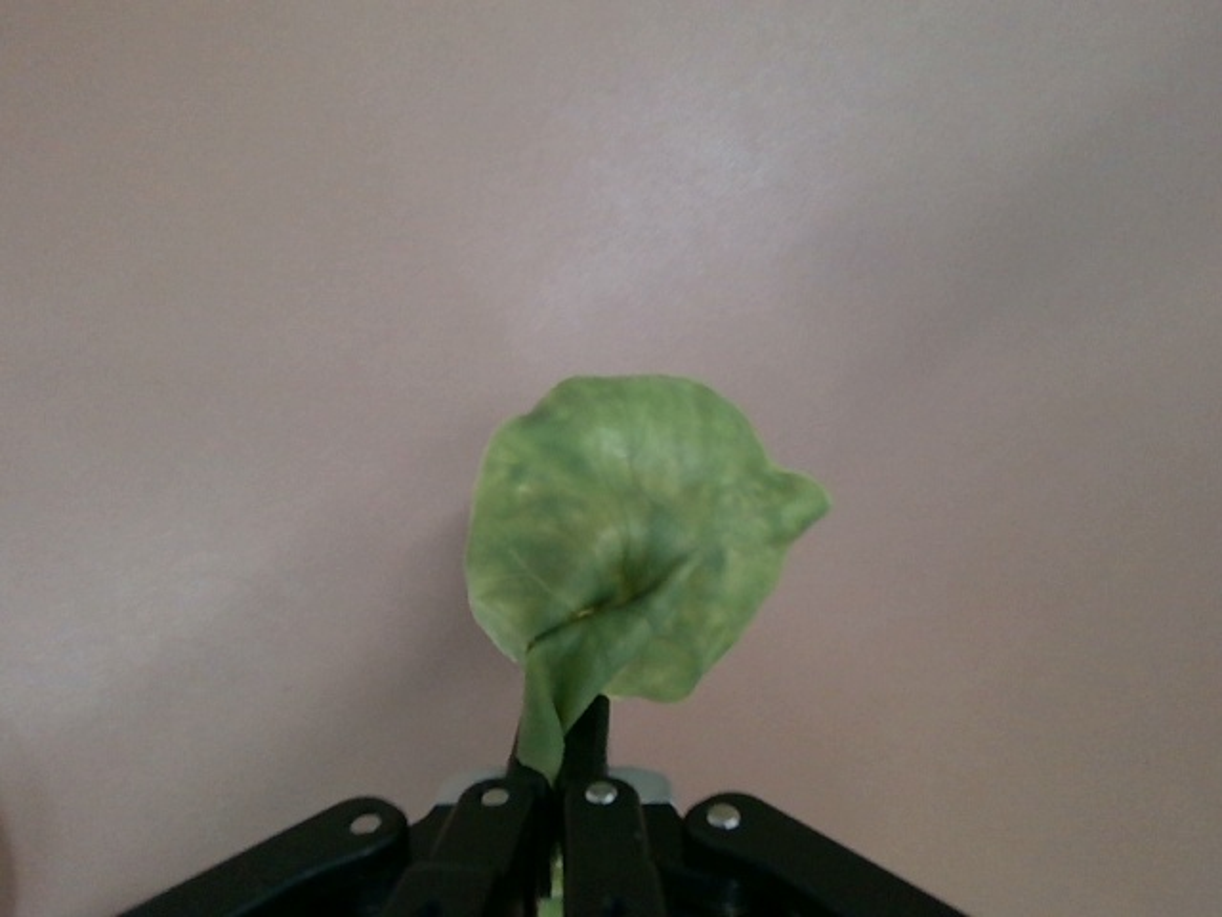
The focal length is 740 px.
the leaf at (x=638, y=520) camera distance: 16.0 cm
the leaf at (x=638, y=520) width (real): 7.5 cm
